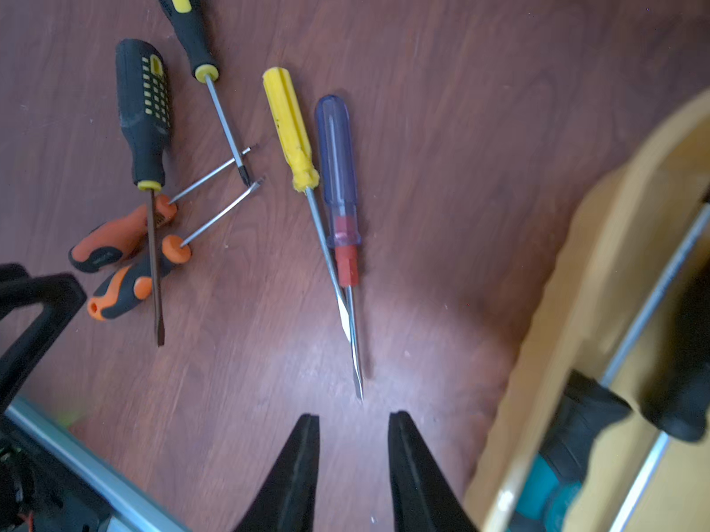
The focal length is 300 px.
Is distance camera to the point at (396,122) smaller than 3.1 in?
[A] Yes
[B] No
B
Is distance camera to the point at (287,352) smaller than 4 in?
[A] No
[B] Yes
A
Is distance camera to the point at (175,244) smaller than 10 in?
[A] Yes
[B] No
A
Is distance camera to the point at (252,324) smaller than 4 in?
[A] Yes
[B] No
B
